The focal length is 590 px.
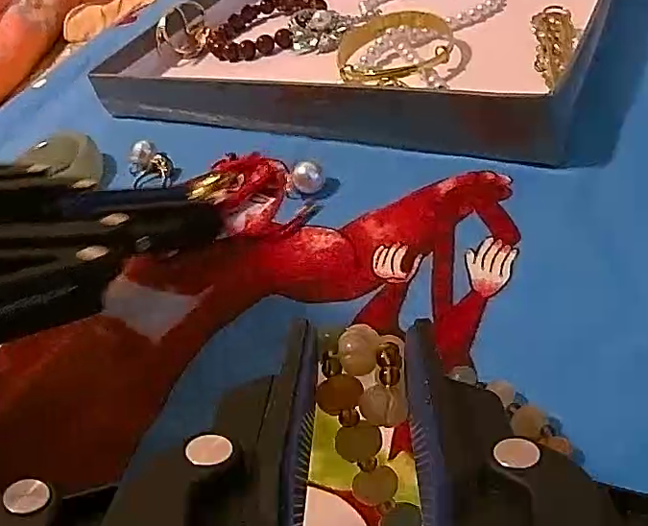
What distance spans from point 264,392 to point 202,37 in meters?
0.35

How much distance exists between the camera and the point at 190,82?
289mm

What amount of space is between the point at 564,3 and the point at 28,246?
296 millimetres

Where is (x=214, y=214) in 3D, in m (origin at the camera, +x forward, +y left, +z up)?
(0.230, 0.043, 0.019)

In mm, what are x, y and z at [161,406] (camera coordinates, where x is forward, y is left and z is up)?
(188, 54, -48)

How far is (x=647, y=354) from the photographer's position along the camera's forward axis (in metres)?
0.15

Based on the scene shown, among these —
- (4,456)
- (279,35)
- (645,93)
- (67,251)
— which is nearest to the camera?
(67,251)

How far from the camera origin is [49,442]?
0.620 feet

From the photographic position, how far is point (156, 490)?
7.2cm

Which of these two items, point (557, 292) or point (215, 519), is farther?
point (557, 292)

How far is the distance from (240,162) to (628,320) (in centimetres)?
17.9

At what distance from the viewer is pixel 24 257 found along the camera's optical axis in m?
0.16

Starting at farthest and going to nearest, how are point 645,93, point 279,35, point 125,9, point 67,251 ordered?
1. point 125,9
2. point 279,35
3. point 645,93
4. point 67,251

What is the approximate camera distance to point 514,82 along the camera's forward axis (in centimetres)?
25.3

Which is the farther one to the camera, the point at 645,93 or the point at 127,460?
the point at 645,93

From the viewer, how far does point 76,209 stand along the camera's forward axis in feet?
0.68

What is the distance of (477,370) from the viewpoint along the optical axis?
0.539 ft

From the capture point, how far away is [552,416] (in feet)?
0.48

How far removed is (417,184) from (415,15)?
0.12 meters

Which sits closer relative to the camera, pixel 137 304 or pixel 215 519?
pixel 215 519

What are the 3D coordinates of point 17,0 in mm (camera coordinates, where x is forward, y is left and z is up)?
(1067, 675, 545)

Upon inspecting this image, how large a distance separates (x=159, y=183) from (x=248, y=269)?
0.09 meters
